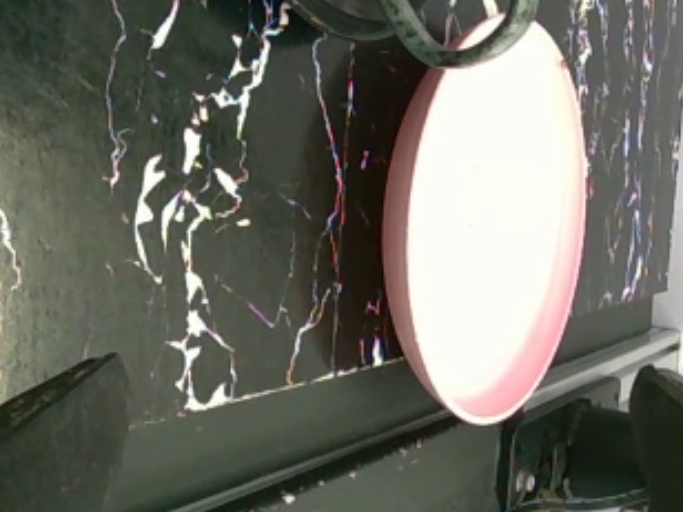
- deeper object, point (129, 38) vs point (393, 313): Point (393, 313)
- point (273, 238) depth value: 32 cm
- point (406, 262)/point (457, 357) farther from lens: Point (457, 357)
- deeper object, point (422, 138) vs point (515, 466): Point (515, 466)
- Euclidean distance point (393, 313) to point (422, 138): 8 cm
